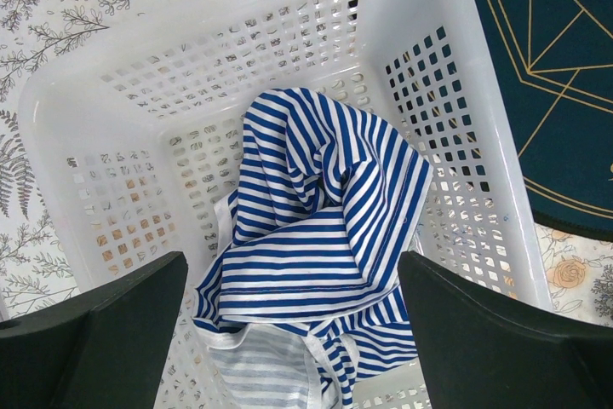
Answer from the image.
### Is the white basket seen at (134, 106) left or right of the robot hand?
A: right B: left
B

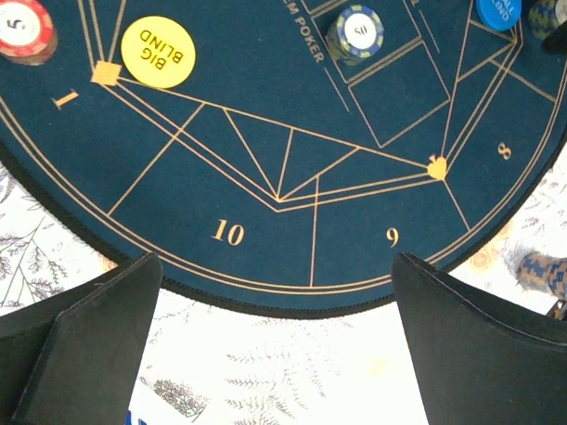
### Is the blue disc seen at (499, 2) left or right of the robot hand?
A: right B: left
A

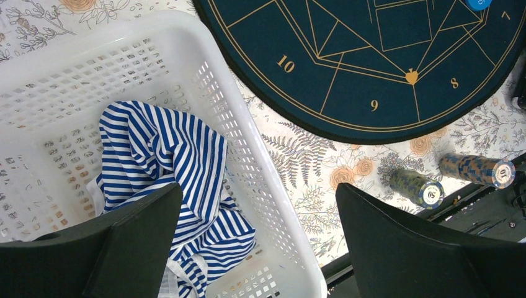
### Is the white basket seen at (150, 60) left or right of the robot hand?
A: left B: right
A

